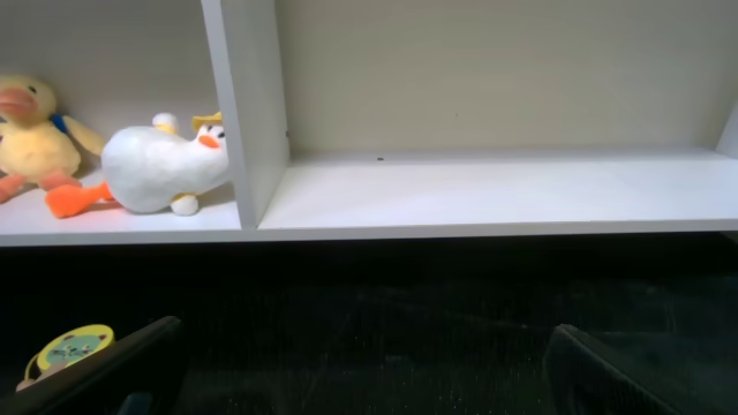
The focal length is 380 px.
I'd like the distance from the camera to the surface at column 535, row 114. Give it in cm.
Around 46.1 centimetres.
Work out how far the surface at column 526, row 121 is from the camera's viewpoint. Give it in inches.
The camera is 18.3 inches from the surface at column 526, row 121.
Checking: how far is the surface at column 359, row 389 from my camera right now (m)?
The surface at column 359, row 389 sits about 0.284 metres away.
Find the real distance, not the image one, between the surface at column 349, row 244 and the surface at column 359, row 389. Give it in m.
Just about 0.201 metres.
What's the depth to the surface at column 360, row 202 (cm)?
The camera is 35.7 centimetres from the surface at column 360, row 202.
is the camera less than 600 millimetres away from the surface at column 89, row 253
Yes.
